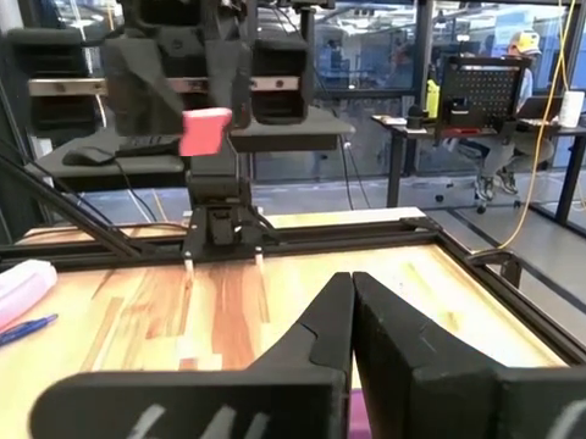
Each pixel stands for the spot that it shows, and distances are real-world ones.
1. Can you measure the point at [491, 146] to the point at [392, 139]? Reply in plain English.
About 2.1 feet.
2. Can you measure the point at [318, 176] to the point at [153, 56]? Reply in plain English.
About 11.2 feet.
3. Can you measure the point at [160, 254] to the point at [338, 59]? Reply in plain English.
About 10.4 feet.
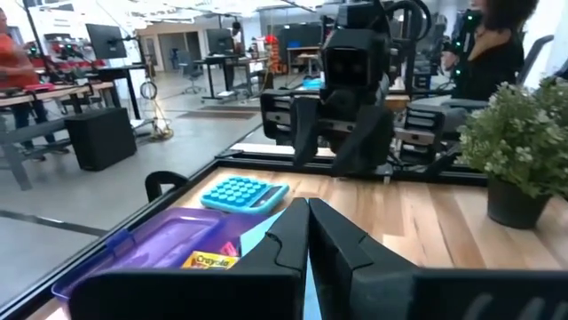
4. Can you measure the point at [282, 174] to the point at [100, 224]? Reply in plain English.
About 6.7 feet.
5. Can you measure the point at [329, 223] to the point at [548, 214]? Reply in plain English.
About 2.0 feet.
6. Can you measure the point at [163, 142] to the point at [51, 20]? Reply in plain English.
About 7.8 feet.
